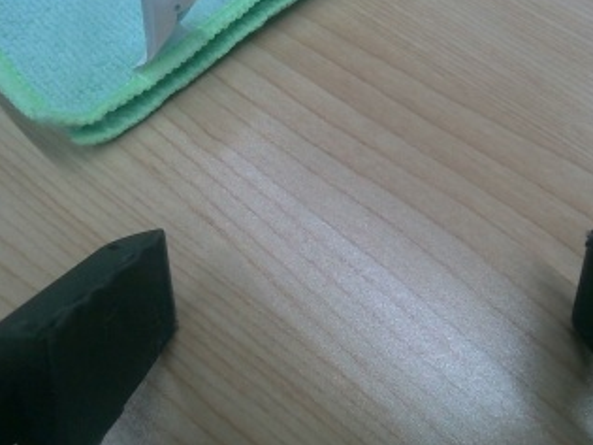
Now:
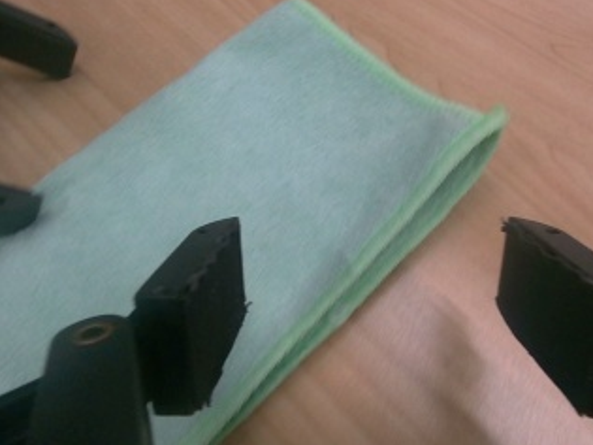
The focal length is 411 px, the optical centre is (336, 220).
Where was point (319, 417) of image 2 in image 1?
[286, 85]
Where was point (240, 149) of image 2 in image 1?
out of view
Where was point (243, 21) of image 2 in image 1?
out of view
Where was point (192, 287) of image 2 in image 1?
on the gripper
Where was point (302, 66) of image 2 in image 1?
out of view
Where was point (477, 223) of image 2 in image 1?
out of view
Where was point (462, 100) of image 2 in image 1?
out of view
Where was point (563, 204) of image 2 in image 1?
out of view
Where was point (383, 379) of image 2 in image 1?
[346, 59]
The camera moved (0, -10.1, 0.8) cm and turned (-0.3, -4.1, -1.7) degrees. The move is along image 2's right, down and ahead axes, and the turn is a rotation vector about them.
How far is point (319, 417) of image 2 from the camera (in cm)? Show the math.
In image 1: (286, 85)
Lens distortion: small
Corrected for the turn = (286, 85) rotated by (0.3, 4.1, 1.7) degrees = (320, 82)
Parallax in y = 82 - 417 = -335 px
Pixels from centre = 82 - 220 = -138 px
Depth = (focal length * move down - pixels from centre * move ahead) / parallax = (411 * (-10.1) - (-138) * 0.8) / (-335) = (-4151.1 - (-110.4)) / (-335) = -4040.7 / (-335) = 12.1 cm
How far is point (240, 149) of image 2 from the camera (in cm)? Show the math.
In image 1: out of view, so can't triangulate
Depth by eye: about 15.7 cm
